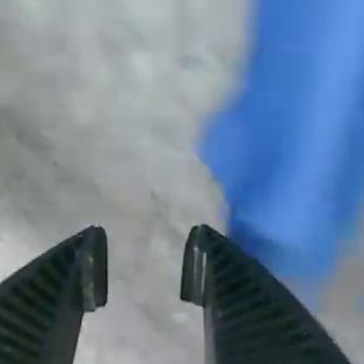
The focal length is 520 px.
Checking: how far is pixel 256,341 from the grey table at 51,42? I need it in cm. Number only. 12.3
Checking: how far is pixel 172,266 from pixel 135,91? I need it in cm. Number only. 7.3
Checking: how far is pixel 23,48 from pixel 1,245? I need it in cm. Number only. 9.4
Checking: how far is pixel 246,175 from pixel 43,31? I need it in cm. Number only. 8.4
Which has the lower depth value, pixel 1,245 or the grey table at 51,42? grey table at 51,42
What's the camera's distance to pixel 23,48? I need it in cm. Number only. 17.7
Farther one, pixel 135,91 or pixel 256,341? pixel 135,91
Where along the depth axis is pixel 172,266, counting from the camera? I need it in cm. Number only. 20.9
